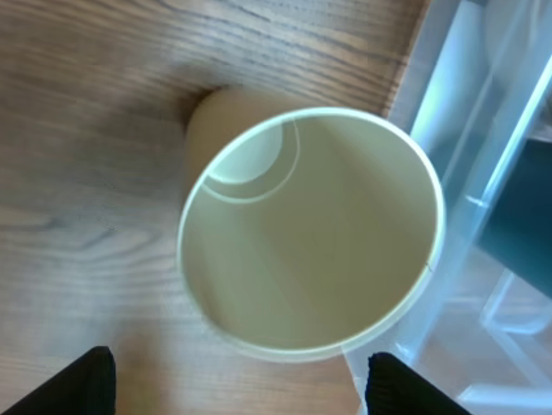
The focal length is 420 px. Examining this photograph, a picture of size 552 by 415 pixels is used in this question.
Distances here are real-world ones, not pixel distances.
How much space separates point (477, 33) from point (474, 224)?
0.17m

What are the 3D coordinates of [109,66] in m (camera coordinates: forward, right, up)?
(0.256, -0.103, 0.087)

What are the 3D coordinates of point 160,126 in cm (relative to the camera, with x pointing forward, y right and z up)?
(27.6, -7.7, 5.3)

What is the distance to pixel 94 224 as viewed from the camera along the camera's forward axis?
288 millimetres

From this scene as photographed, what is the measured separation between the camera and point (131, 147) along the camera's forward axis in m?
0.28

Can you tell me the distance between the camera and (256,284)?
19.2 cm

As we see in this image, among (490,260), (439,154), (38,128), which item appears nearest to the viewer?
(38,128)

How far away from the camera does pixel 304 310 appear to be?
176mm

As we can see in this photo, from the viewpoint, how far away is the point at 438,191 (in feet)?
0.47

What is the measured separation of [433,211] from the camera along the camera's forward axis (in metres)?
0.15

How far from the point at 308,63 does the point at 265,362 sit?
248mm

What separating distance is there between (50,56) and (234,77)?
113 mm

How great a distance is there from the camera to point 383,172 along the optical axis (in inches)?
7.02

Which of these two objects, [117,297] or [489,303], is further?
[489,303]

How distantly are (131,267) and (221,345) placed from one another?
104 mm

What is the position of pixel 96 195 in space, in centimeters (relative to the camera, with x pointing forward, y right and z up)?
(28.2, -12.3, 0.8)

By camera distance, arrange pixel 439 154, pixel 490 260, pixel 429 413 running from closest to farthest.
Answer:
pixel 429 413, pixel 439 154, pixel 490 260

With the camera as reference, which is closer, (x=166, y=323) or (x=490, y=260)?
(x=166, y=323)

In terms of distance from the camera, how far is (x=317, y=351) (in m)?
0.16

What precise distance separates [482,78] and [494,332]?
0.786 ft

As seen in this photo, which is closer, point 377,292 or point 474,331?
point 377,292

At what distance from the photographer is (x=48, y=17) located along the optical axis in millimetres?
239

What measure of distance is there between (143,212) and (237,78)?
0.369 ft
